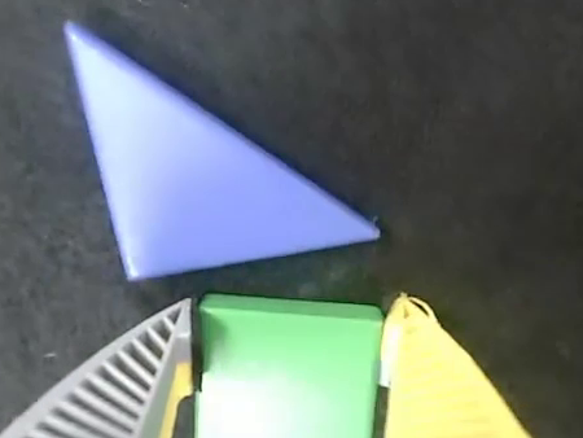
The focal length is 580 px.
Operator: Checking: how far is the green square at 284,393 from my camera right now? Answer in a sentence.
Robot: The estimated depth of the green square at 284,393 from the camera is 4.4 in.
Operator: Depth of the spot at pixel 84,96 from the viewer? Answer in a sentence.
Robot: The distance from the camera to the spot at pixel 84,96 is 4.0 in.
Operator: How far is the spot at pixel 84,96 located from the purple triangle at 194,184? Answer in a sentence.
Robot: The spot at pixel 84,96 and the purple triangle at 194,184 sit about 1.0 in from each other.
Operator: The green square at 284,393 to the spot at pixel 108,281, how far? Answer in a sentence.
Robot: As the crow flies, the green square at 284,393 to the spot at pixel 108,281 is 1.6 in.
